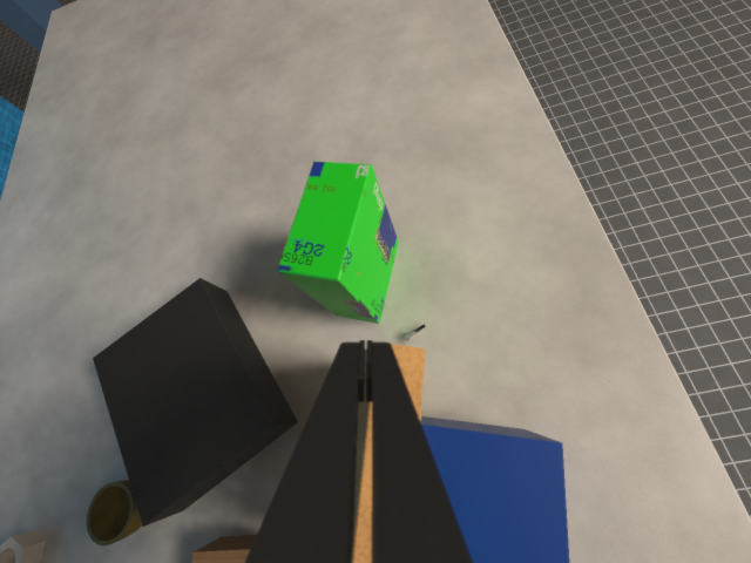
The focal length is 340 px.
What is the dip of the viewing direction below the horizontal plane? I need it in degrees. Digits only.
67
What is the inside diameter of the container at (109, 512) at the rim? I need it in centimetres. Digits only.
3
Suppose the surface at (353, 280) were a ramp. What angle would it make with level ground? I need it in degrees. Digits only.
90
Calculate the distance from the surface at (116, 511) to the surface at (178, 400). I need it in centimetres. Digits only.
10
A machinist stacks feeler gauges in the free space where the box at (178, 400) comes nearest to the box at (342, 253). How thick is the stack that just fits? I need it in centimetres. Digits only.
6
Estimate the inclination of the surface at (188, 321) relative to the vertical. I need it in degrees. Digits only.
90
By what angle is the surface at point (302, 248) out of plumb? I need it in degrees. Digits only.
90
